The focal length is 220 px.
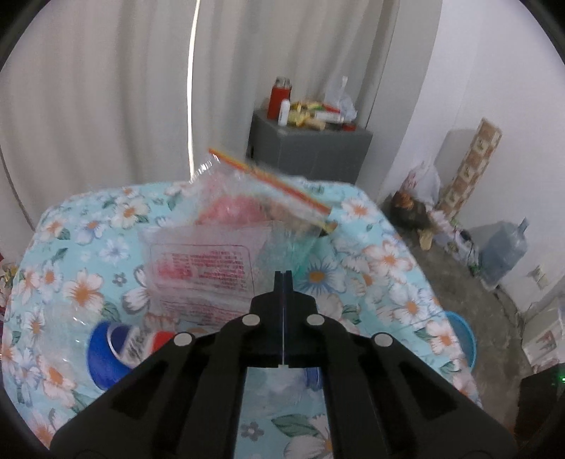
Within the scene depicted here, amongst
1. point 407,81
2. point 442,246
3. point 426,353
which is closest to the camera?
point 426,353

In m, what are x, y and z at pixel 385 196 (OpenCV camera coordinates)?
(0.646, -0.188, 1.275)

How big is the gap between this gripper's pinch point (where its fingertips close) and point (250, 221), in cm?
6.8

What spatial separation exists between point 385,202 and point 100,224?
1382 millimetres

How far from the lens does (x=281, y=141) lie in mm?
791

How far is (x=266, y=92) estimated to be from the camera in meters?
0.905

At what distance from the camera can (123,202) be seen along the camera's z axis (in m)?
0.269

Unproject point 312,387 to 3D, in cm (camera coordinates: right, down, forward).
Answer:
(2.4, 14.0, 14.9)

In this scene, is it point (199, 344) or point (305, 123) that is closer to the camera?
point (199, 344)

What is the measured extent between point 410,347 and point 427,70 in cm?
118.4

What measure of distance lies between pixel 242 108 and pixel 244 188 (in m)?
0.828

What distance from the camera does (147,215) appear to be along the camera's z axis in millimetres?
259

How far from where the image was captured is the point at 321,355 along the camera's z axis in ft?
0.214

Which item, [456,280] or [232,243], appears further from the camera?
[456,280]

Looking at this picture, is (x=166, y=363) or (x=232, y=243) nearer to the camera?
(x=166, y=363)

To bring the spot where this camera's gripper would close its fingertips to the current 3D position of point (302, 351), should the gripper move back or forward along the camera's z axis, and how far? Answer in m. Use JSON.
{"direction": "back", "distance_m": 0.063}

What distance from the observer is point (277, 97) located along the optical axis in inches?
32.51

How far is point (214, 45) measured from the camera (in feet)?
1.927

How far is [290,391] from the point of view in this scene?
0.145 m

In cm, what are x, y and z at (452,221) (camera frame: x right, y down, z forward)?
(111.3, -2.7, 112.5)

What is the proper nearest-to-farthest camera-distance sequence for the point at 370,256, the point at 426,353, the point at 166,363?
1. the point at 166,363
2. the point at 426,353
3. the point at 370,256

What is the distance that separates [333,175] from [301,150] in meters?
0.284

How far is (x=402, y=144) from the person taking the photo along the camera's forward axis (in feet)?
3.321

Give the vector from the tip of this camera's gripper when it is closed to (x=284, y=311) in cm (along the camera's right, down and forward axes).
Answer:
(0.0, 0.2, -4.1)

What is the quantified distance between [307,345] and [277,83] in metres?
0.989

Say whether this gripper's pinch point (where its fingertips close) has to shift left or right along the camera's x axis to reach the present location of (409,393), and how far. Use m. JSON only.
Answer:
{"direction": "right", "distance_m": 0.036}

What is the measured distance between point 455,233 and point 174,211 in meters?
1.431
